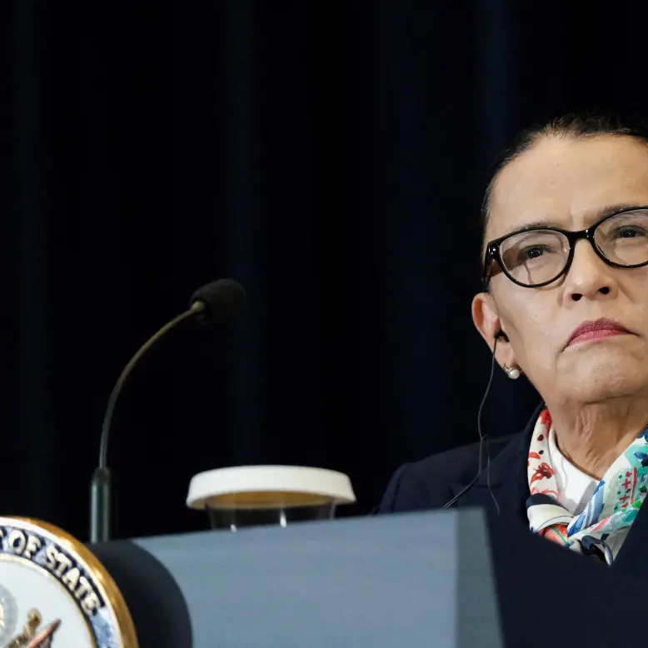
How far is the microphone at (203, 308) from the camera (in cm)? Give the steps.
Edge pixels: (238, 281), (90, 541)
Actual span across the line of sight ≈ 18.6 cm
Span in pixels = sqrt((238 - 90)^2 + (541 - 281)^2) = 299 px
Focal length ≈ 6850 px
Distance = focal length * actual span / span in pixels = 6850 * 18.6 / 299 = 426.1 cm
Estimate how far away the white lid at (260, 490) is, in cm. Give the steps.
Edge pixels: (188, 489), (352, 485)
Actual span across the line of sight ≈ 9.8 cm
Span in pixels = sqrt((352 - 188)^2 + (489 - 485)^2) = 164 px
Distance = focal length * actual span / span in pixels = 6850 * 9.8 / 164 = 409.3 cm
